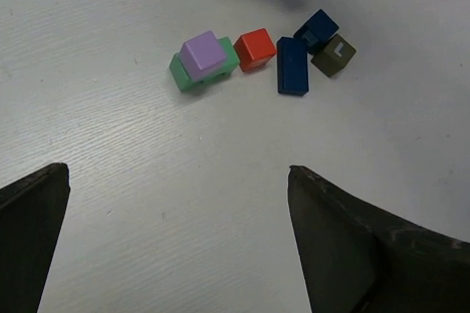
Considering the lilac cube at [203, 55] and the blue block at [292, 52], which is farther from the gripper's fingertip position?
The blue block.
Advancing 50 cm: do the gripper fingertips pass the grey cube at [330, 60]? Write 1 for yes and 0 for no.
1
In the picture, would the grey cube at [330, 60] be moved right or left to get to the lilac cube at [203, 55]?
Left.
